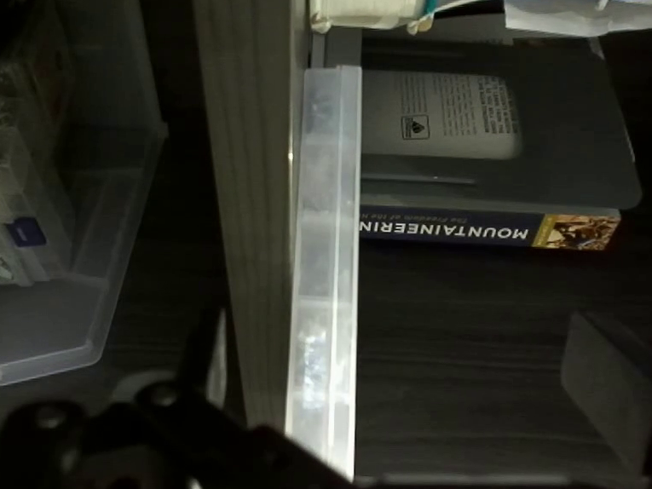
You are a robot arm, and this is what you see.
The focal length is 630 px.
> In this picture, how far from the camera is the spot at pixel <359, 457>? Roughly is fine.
393 mm.
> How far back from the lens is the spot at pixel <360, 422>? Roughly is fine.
407 mm.
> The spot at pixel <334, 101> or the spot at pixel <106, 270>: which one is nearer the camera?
The spot at pixel <334, 101>.
